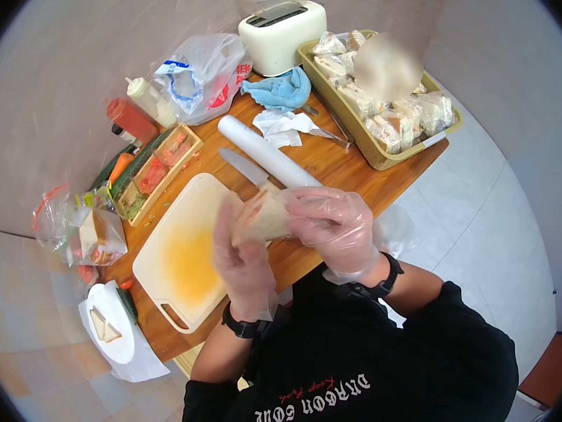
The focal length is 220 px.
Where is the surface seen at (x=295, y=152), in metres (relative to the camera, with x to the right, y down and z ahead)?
(0.032, -0.126, 0.457)

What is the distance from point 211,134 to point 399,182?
1.508ft

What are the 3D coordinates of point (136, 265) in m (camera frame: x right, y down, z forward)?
(-0.381, 0.143, 0.463)

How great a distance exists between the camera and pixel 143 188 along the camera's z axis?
447 mm

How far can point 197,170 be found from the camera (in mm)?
489

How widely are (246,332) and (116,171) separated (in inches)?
22.93

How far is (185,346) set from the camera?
41.1cm

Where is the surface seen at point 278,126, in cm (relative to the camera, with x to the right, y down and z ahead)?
(-0.5, -16.4, 39.7)

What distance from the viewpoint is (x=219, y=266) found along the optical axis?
240 mm

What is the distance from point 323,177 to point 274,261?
19.5 centimetres

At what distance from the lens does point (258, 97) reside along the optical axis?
1.364 ft

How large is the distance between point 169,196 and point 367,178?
46.3 cm

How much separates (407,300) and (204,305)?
39.9cm

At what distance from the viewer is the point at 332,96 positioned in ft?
1.268

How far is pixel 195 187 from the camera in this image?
1.536 ft

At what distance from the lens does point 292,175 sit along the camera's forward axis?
412mm

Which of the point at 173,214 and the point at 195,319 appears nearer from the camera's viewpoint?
the point at 195,319

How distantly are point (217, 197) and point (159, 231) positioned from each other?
0.574 feet

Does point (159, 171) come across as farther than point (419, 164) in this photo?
Yes

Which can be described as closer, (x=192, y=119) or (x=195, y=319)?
(x=195, y=319)

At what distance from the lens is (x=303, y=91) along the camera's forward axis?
40.7 centimetres
